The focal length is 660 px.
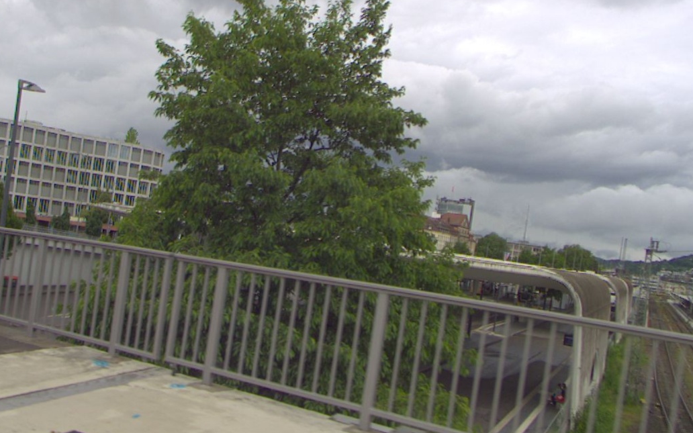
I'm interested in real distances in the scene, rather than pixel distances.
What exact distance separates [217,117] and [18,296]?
4.51 metres

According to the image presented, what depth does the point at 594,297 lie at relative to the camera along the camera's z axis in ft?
146

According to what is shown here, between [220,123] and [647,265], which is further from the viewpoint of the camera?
[647,265]

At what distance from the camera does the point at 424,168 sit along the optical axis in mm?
13780

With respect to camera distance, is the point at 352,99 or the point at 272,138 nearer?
the point at 272,138

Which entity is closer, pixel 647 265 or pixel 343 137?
pixel 343 137

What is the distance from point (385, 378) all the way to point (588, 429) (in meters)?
30.0

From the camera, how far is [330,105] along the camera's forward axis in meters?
11.0

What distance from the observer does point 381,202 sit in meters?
11.3

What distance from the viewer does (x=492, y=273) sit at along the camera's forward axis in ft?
103

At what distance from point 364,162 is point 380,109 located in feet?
3.40

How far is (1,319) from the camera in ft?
20.4

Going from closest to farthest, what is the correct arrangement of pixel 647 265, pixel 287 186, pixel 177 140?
pixel 287 186, pixel 177 140, pixel 647 265

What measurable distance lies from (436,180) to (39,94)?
341 inches

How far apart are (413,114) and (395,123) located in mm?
297

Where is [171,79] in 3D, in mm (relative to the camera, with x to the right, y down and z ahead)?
(-2657, -2020, 9875)

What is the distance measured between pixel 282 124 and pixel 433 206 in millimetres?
2827

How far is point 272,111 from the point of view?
12686 millimetres

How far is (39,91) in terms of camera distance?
44.0ft

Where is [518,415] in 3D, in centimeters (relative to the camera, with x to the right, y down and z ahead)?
(876, 992, 3580)

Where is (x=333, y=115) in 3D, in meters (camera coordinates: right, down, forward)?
(-0.23, -1.53, 10.56)

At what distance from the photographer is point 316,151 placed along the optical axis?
13.0m

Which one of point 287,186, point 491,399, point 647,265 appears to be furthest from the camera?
point 647,265
